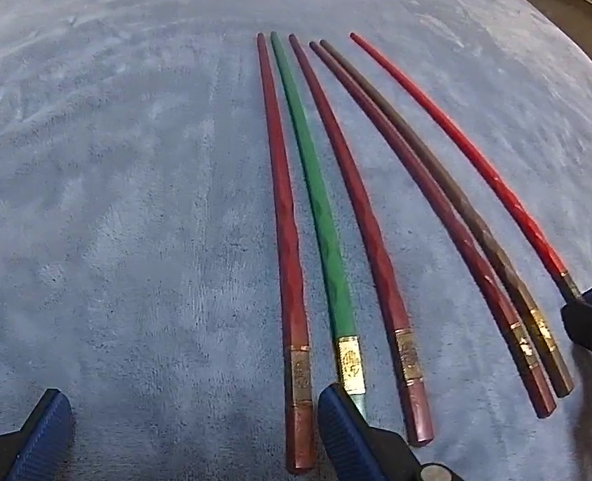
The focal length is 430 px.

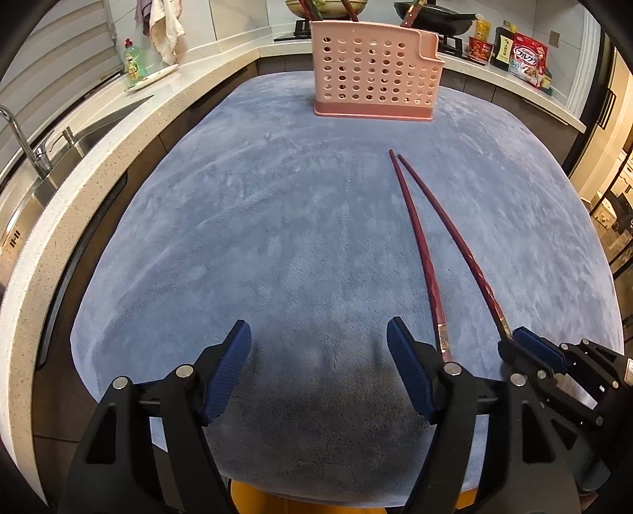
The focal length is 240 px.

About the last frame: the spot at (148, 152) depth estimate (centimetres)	29.3
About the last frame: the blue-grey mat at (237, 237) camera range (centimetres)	19.3
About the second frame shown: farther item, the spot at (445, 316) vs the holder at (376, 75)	holder at (376, 75)
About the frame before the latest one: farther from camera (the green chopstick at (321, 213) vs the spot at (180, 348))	green chopstick at (321, 213)
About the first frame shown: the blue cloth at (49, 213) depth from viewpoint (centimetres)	14.8
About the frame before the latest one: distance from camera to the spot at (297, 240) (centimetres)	16.1
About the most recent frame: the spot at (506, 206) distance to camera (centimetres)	20.8
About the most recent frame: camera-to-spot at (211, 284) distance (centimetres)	17.0
